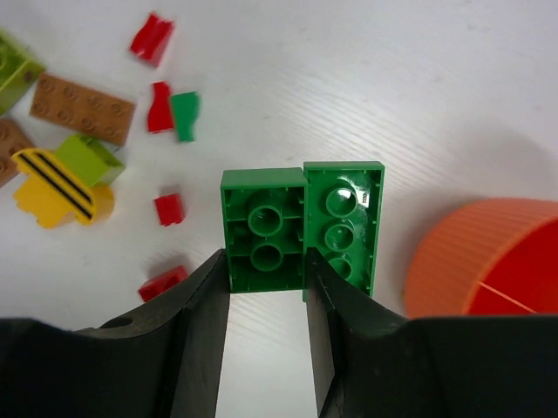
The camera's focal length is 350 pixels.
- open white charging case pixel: Not visible.
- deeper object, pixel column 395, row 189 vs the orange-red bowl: pixel column 395, row 189
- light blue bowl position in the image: Not in this picture.
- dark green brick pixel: column 261, row 231
